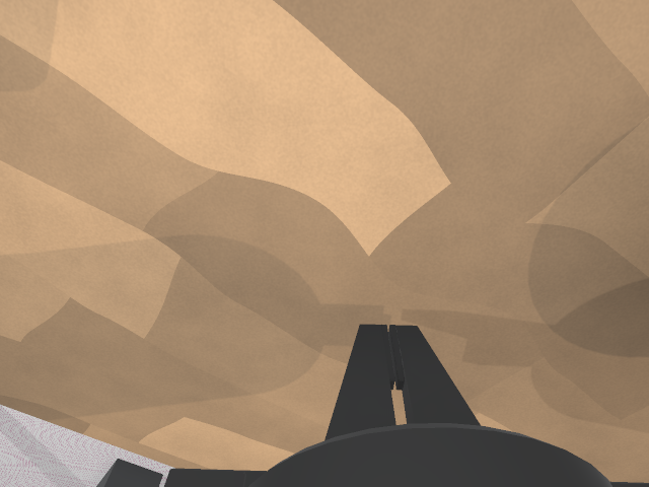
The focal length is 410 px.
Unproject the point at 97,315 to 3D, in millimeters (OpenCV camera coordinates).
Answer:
(-76, 24, 137)

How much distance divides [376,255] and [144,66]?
7.6 cm

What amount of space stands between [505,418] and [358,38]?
146 mm

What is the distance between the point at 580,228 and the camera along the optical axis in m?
0.111

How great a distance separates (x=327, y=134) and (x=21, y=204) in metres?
0.088

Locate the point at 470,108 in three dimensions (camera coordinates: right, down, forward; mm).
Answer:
(34, -31, 95)

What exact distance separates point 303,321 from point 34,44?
0.101 meters

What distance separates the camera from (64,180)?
0.110m

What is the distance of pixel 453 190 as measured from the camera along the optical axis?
10.6 cm

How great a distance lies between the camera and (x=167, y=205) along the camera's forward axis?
0.369 ft

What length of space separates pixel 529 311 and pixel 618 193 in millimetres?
43

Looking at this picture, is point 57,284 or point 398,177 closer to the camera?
point 398,177

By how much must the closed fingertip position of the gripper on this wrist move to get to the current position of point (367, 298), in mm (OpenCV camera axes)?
(-5, -8, 7)

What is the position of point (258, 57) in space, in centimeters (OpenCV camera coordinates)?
(-1.5, -4.1, 9.1)

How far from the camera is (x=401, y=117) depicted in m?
0.097

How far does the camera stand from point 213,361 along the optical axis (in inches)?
5.79

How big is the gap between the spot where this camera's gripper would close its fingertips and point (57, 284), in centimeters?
10.5

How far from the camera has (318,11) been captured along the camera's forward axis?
0.280 feet

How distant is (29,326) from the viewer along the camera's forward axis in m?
0.141

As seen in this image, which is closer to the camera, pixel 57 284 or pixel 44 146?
pixel 44 146

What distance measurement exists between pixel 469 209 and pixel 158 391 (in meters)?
0.132

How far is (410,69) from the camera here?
0.298 ft
